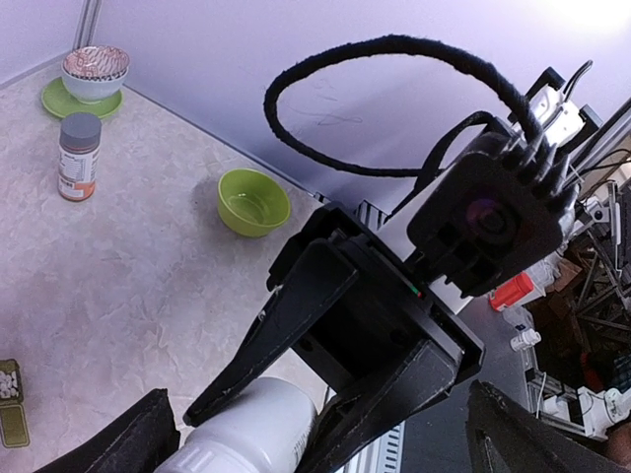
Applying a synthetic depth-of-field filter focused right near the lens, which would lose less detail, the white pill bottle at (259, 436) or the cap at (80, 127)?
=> The white pill bottle
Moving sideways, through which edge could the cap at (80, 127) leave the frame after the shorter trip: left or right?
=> Left
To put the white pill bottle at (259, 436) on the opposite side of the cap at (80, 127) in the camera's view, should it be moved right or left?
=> Left
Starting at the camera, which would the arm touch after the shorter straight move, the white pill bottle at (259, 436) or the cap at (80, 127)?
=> The white pill bottle
